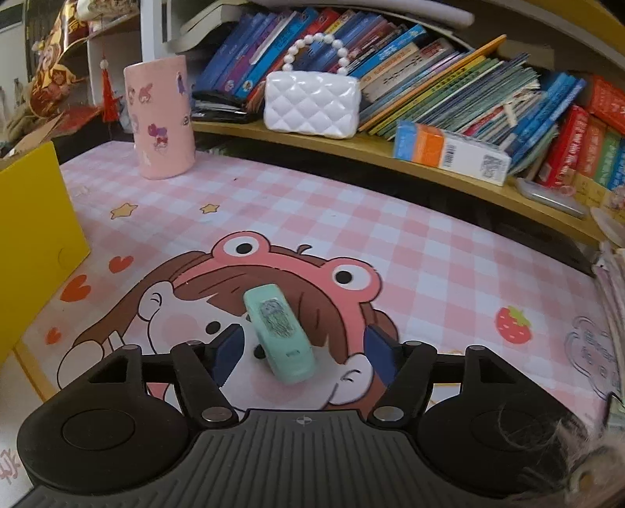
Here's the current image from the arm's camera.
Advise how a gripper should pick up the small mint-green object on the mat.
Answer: Grip it gently by its long sides.
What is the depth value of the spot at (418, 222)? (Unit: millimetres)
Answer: 293 mm
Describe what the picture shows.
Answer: A black two-fingered gripper reaches over a pink checked desk mat with a cartoon character, where a small mint-green object lies in front of a shelf of books, a white quilted bag and a pink cup.
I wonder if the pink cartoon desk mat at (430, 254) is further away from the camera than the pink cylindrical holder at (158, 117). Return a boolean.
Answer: false
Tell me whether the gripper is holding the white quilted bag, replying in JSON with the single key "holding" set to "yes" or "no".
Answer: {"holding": "no"}
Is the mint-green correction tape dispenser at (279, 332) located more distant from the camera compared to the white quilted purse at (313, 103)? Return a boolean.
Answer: false
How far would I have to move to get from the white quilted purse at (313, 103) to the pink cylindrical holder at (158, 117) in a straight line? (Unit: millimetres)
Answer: 199 mm
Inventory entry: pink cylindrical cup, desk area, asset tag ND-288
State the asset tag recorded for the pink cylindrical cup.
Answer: ND-288
